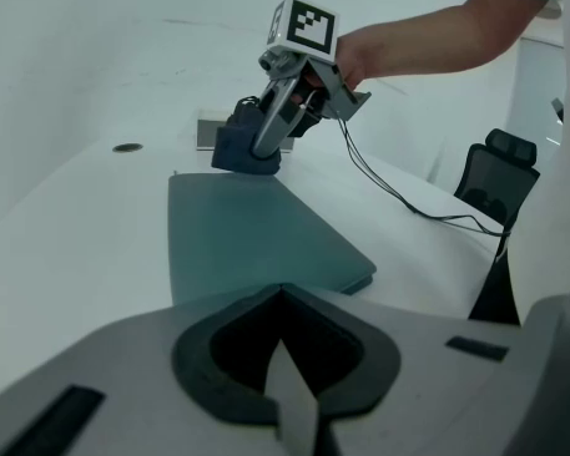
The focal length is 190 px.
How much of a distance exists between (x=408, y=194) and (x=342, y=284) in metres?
0.337

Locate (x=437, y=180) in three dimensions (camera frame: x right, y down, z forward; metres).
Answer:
(1.346, -0.370, 1.369)

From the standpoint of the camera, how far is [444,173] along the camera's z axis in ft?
4.546

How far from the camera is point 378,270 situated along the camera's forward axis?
17.3 cm

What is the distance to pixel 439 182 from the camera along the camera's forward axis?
1419 mm

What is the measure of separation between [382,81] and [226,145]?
825 millimetres

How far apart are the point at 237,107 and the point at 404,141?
3.455ft

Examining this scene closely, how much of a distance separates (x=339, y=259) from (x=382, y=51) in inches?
10.07

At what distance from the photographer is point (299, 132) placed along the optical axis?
0.808ft

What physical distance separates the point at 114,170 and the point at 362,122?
84.4 centimetres

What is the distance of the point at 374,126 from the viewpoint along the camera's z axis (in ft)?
2.390

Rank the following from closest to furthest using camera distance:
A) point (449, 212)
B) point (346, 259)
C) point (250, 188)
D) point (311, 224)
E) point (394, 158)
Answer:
point (346, 259) → point (311, 224) → point (250, 188) → point (449, 212) → point (394, 158)

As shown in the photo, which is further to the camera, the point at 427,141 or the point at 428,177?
the point at 428,177

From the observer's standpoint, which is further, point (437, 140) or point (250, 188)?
point (437, 140)

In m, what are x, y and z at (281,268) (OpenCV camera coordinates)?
(-0.003, 0.032, 0.148)

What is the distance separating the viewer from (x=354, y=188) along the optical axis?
1.102 feet

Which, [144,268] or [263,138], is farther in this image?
[263,138]

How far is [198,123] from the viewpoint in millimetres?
325

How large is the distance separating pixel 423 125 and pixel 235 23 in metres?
1.140

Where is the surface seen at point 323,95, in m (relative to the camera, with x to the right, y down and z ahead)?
(0.047, -0.154, 0.184)

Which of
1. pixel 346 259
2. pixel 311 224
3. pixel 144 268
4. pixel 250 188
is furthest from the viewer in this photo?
pixel 250 188

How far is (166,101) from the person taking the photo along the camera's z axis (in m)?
0.368

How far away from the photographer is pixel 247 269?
143mm
